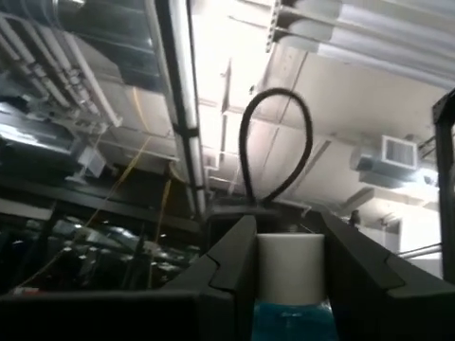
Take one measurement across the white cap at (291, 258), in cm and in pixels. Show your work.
Real span ≈ 1.9 cm
Opposite edges: (291, 233), (291, 304)
Apparent span = 304 − 233 = 71 px
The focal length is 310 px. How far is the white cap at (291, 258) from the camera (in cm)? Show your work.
Distance = focal length × real span / apparent span = 310 × 1.9 / 71 = 8.3 cm
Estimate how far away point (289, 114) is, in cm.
318.9
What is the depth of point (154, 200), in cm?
504.6
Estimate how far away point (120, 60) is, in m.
2.07
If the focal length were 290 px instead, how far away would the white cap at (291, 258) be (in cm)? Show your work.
Distance = focal length × real span / apparent span = 290 × 1.9 / 71 = 7.8 cm
